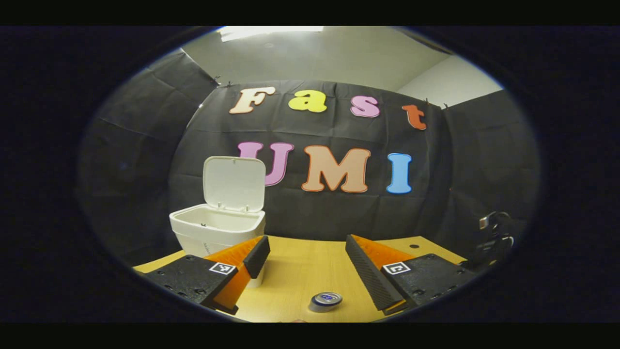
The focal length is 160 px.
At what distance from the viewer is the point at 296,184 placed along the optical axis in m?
0.766

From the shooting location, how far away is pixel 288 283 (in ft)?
1.236

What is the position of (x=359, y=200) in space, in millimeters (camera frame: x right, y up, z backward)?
(252, -142, -738)

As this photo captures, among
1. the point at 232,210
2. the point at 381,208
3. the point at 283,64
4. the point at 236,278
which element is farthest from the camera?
the point at 283,64

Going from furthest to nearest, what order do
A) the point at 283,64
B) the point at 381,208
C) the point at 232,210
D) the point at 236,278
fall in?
the point at 283,64 → the point at 381,208 → the point at 232,210 → the point at 236,278

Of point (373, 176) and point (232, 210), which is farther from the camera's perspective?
point (373, 176)

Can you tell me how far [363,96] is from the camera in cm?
78.9

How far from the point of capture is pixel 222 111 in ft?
2.674

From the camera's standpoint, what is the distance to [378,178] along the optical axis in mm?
728

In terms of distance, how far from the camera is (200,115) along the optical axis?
2.680 ft

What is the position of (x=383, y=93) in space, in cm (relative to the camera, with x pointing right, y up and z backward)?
(47.7, 60.5, -76.7)

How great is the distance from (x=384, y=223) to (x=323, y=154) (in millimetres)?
538

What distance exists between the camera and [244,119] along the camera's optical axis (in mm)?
803

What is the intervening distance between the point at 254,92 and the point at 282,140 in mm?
485

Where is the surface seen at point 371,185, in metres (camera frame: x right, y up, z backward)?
(0.312, -0.053, -0.732)

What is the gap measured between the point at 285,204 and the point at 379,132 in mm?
668

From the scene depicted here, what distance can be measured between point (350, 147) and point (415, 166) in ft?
1.314

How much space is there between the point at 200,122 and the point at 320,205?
102.9cm

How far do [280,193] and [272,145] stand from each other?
0.944 ft

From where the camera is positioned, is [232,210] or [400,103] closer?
[232,210]

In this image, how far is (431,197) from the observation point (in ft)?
2.284

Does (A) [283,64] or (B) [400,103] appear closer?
(B) [400,103]

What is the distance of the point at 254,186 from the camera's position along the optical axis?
16.37 inches
